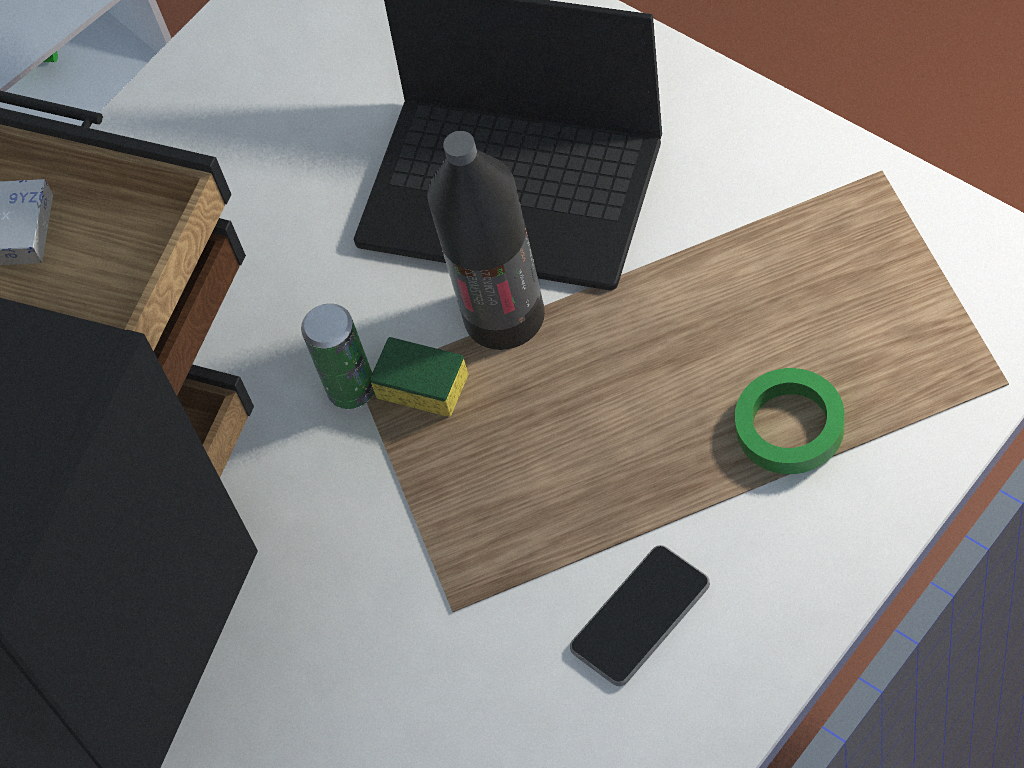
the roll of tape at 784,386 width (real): 0.11 m.
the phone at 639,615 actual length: 0.14 m.
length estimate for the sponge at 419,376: 0.09 m.
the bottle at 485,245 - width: 0.09 m.
